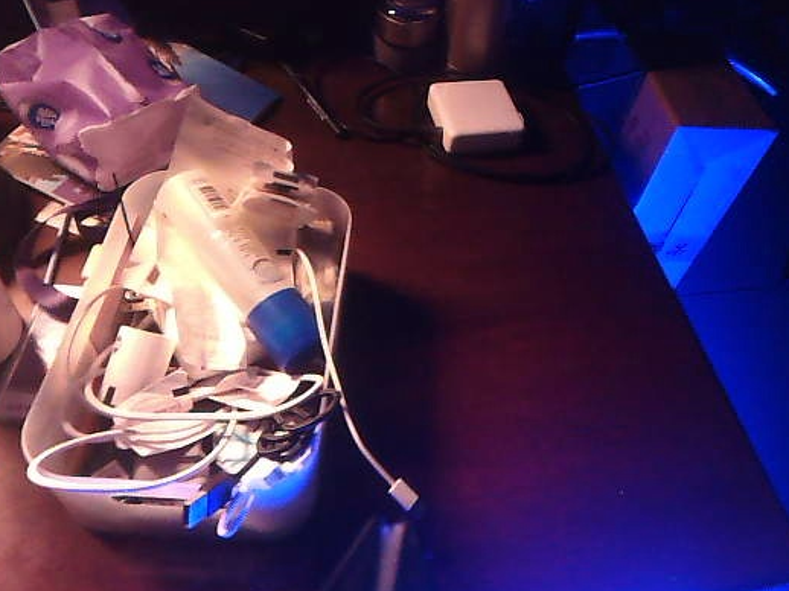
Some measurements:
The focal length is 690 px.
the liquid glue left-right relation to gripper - left
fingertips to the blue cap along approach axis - 291 mm
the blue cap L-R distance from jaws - 104 mm to the left
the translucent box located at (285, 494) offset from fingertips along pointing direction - 199 mm
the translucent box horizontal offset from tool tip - 85 mm to the left
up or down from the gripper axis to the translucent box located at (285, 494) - down
